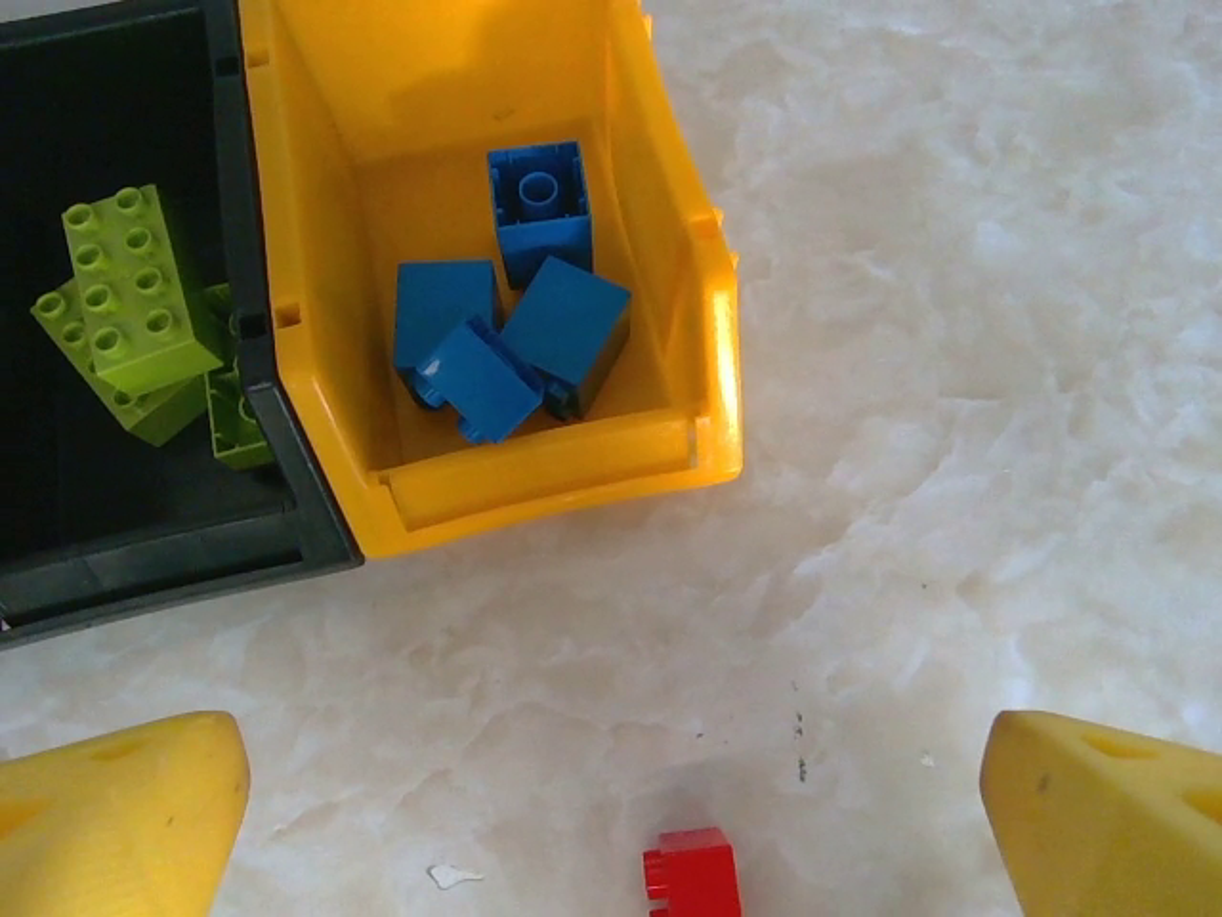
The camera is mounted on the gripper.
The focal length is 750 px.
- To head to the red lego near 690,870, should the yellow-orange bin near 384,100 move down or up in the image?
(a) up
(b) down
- (b) down
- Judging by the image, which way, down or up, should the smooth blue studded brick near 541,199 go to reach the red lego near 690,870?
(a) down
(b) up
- (a) down
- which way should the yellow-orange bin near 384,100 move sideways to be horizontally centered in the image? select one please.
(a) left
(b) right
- (b) right
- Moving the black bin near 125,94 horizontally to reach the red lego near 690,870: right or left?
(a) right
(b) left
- (a) right
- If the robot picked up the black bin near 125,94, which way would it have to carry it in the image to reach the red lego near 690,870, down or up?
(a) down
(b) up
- (a) down
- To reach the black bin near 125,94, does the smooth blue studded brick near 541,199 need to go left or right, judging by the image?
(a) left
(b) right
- (a) left
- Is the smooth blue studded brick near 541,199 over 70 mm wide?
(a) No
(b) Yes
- (a) No
